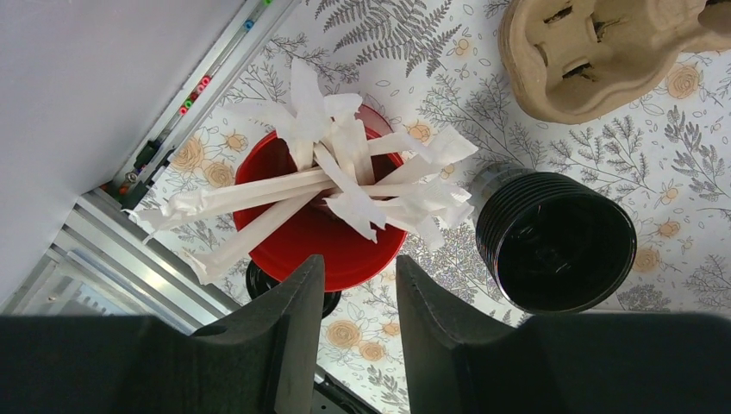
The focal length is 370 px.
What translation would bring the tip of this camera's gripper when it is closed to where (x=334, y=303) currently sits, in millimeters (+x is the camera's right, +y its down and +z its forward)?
(-31, 72, 216)

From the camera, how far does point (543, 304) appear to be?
249 millimetres

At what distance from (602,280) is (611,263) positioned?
1.3cm

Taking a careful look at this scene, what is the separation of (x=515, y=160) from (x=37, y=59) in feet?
1.166

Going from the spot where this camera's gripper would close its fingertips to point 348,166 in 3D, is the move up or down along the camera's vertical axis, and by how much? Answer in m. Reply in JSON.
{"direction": "up", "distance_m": 0.039}

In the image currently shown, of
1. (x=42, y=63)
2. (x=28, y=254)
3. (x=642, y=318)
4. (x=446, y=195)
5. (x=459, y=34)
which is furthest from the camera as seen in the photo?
(x=28, y=254)

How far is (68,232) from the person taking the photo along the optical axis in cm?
39.5

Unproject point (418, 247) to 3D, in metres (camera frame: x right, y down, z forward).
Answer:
(0.054, 0.038, 0.389)

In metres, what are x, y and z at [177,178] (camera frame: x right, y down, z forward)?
(-0.189, -0.033, 0.367)

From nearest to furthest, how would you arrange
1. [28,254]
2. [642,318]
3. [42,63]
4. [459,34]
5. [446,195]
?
[642,318] < [446,195] < [42,63] < [459,34] < [28,254]

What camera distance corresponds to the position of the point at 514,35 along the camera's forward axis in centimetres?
25.3

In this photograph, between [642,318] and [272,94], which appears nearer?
[642,318]

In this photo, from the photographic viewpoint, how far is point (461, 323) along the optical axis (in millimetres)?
78

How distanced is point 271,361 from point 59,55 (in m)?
0.244

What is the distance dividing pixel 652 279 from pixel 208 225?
47.4 centimetres

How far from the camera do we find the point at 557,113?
0.266 metres

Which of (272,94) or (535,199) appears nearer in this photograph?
(535,199)

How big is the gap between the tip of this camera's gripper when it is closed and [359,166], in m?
0.048

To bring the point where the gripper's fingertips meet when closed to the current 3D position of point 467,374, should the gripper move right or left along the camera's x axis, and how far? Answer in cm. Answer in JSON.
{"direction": "right", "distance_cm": 1.6}

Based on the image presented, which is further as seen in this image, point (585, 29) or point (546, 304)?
point (585, 29)

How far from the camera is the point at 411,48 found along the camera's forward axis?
321mm

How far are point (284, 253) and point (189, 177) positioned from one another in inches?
7.07

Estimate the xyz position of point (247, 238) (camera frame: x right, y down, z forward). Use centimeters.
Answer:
(-7.0, 1.6, 21.6)

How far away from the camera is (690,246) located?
1.237ft

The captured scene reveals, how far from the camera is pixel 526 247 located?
11.80 inches

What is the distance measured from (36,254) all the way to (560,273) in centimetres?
50.6

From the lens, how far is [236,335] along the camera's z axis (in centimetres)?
6.7
